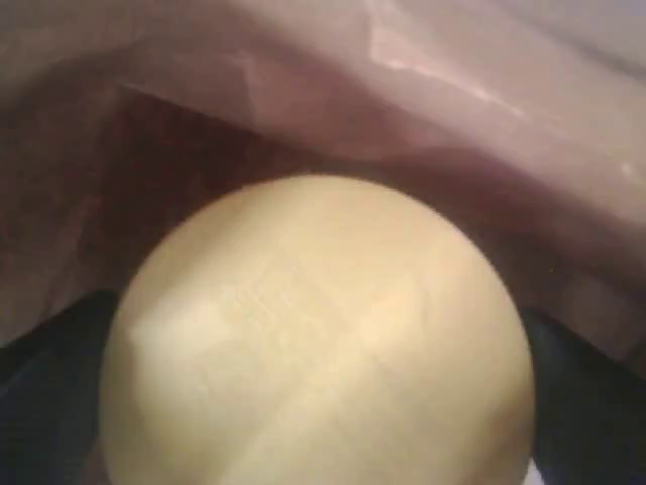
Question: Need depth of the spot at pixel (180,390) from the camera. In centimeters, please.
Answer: 8.0 cm.

